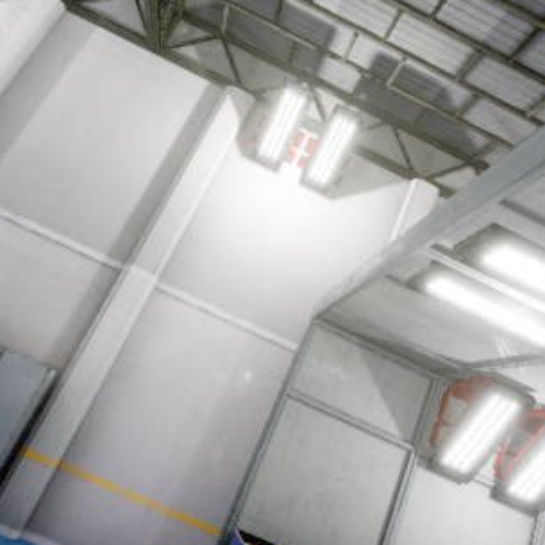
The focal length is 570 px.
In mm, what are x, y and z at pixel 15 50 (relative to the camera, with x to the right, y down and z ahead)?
(-4481, -3924, 10086)

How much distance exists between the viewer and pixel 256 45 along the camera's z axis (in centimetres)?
1112

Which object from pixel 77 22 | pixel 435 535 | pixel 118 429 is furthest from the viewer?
pixel 77 22

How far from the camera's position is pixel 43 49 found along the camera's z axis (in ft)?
34.2

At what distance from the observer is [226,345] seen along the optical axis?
9.77 m

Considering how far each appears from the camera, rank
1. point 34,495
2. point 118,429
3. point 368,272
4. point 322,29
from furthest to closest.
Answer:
point 322,29, point 118,429, point 34,495, point 368,272

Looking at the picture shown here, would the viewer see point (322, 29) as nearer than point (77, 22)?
Yes

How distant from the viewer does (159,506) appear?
9.09 m

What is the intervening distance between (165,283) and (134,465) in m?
2.85

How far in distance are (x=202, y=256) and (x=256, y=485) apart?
4.03m

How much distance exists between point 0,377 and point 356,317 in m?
5.11

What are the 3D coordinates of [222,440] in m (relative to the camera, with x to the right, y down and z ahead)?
(-0.76, 2.63, 9.43)

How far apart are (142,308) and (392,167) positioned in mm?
5418

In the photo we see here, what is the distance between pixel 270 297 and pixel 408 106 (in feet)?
15.2

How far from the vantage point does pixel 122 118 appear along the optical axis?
10372 mm

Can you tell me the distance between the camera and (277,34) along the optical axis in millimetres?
10551

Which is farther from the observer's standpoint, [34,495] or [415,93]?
[415,93]

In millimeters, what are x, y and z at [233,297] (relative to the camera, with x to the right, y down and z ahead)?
(-640, 390, 9972)

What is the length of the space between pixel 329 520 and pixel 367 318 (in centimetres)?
262

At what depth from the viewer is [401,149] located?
36.8 feet

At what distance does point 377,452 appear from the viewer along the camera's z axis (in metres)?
7.83

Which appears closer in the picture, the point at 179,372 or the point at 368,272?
the point at 368,272

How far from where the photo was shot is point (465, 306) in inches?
206
